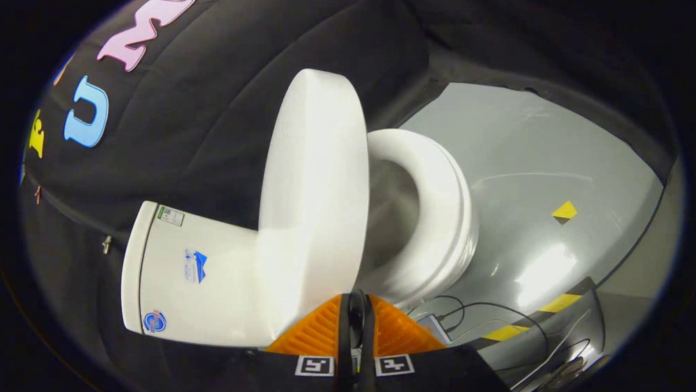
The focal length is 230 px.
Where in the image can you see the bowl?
[419, 277]

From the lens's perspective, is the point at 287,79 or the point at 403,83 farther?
the point at 403,83

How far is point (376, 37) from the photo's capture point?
1.977 ft

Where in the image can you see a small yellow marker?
[564, 210]

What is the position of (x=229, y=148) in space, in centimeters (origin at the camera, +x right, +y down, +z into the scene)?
(-42.3, -19.6, 71.9)

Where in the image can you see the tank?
(196, 271)

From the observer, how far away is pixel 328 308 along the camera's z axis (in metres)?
0.12

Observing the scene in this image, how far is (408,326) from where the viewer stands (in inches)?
3.68

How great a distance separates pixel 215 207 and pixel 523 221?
3.621ft

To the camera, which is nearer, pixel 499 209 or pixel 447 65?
pixel 499 209

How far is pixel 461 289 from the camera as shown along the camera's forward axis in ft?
1.63

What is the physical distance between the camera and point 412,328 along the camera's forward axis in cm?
9.0

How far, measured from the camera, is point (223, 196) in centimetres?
84.7

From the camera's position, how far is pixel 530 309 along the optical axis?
0.35 m

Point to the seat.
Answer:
(444, 195)

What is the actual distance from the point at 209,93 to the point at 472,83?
36.19 inches

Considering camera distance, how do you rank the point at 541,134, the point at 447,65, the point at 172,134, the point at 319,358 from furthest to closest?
the point at 447,65 > the point at 172,134 > the point at 541,134 > the point at 319,358

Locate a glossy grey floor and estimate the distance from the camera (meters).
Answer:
[531,152], 0.480 meters

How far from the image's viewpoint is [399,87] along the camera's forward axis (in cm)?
79.4

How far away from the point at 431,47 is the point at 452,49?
93 mm

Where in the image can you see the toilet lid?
(314,200)

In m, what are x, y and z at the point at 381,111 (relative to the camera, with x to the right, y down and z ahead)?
(0.130, -0.390, 0.854)

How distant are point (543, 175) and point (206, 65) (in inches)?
40.40
